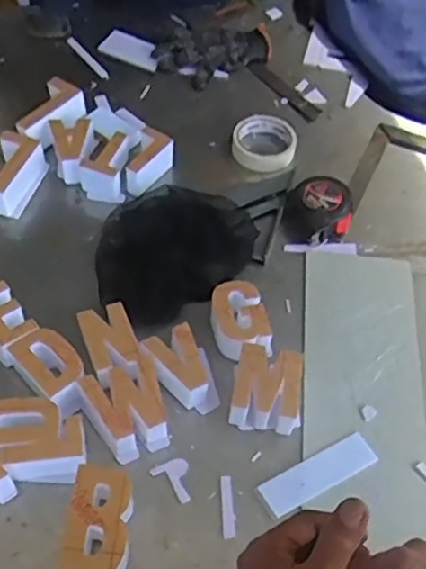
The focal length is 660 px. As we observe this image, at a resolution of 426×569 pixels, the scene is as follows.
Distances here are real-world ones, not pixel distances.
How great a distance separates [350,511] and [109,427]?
0.33 meters

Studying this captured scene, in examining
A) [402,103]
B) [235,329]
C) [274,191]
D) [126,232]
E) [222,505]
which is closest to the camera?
[222,505]

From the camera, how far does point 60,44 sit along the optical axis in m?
1.12

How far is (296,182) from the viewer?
94.6cm

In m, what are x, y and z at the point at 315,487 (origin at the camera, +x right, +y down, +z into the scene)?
(0.107, 0.212, 0.671)

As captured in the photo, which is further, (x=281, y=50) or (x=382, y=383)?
(x=281, y=50)

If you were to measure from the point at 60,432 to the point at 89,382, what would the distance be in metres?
0.06

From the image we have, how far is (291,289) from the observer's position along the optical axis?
0.84 meters

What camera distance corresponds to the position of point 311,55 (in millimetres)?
1129

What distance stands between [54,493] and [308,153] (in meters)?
0.60

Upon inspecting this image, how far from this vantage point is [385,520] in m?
0.67

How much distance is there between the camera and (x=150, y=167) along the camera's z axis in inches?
37.71

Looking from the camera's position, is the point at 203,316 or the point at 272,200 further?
the point at 272,200

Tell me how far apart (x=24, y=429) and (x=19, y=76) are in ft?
2.00

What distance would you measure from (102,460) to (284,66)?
72.7 cm

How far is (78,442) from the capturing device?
0.66 meters

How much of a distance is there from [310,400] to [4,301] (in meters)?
0.37

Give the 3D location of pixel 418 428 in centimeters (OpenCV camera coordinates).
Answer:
(23.3, 16.3, 73.9)

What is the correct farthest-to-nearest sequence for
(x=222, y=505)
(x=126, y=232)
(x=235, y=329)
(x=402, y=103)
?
(x=402, y=103), (x=126, y=232), (x=235, y=329), (x=222, y=505)

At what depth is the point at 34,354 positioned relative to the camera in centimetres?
71.5

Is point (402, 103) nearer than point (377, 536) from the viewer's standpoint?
No

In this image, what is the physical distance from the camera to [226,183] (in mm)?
950

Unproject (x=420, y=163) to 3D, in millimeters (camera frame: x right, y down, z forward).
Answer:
(303, -173, 1011)
